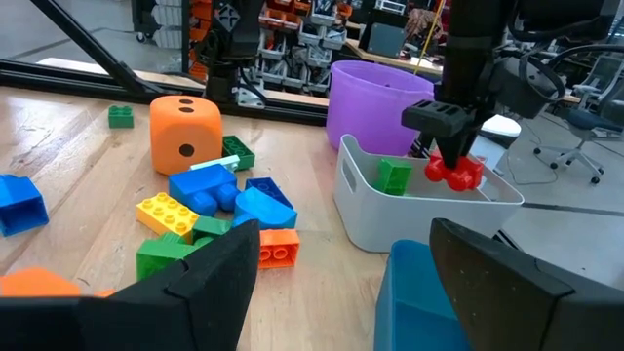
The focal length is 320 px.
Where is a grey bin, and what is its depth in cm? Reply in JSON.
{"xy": [384, 218], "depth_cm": 31.4}
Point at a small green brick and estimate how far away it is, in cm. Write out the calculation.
Location: (395, 170)
Edge pixels: (379, 173), (408, 180)
Size in the image = √((408 - 379)² + (180 - 173)²) = 30 px
True size ≈ 3.7 cm
Distance = focal length · true size / size in the image = 320 · 3.7 / 30 = 39.5 cm
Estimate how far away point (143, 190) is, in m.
0.359
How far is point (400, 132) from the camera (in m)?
0.485
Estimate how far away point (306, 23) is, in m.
2.027
